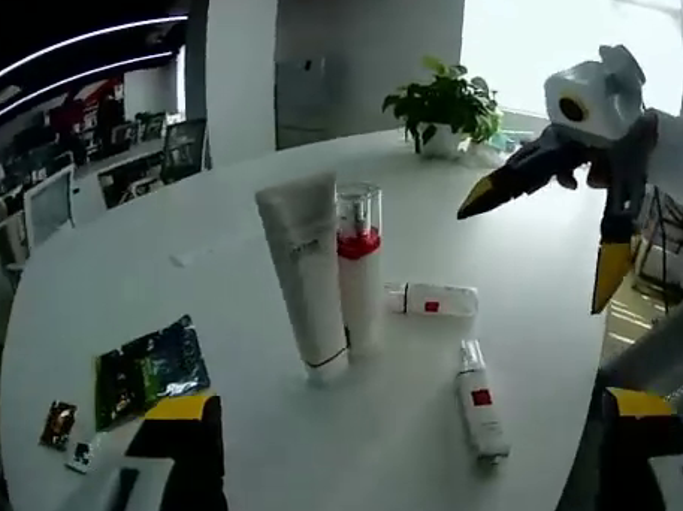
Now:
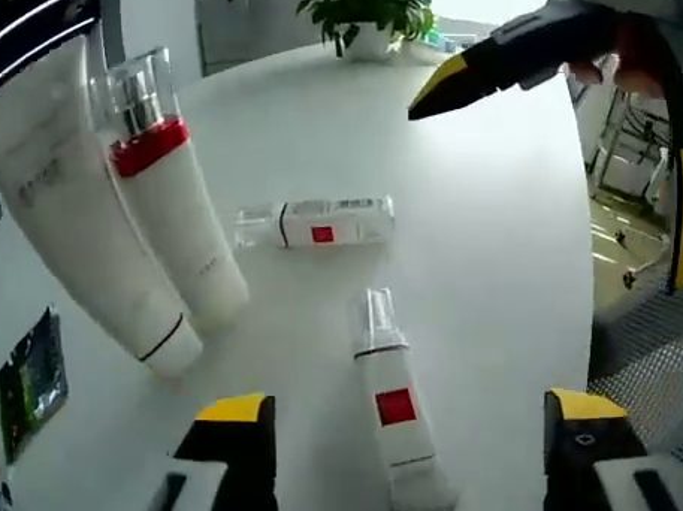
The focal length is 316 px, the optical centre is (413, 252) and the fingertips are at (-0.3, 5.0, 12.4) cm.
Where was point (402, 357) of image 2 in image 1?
[483, 375]
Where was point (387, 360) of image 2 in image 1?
[475, 376]
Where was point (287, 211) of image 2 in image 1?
[409, 288]
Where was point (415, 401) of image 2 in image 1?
[491, 396]
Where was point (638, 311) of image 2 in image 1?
[629, 364]
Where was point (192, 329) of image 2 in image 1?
[344, 354]
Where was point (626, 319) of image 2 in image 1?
[620, 372]
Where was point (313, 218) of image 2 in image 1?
[427, 295]
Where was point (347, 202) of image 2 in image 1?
[450, 288]
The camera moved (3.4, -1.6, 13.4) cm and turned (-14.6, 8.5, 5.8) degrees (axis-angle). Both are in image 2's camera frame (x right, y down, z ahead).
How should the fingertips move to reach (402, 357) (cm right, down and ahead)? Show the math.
Match in image 1: (483, 375)
Lens distortion: too large to triangulate
Estimated depth ≈ 14.1 cm
Right of the camera ≈ -0.5 cm
Down from the camera ≈ 4.9 cm
Offset = (right, down, depth) − fingertips = (-0.5, 4.9, 14.1) − (-0.3, 5.0, 12.4) = (-0.2, -0.1, 1.7) cm
Between the fingers? no
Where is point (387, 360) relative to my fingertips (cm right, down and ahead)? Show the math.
Match in image 1: (475, 376)
Lens distortion: too large to triangulate
Estimated depth ≈ 13.9 cm
Right of the camera ≈ -1.2 cm
Down from the camera ≈ 5.0 cm
Offset = (right, down, depth) − fingertips = (-1.2, 5.0, 13.9) − (-0.3, 5.0, 12.4) = (-0.9, 0.0, 1.5) cm
Between the fingers? maybe
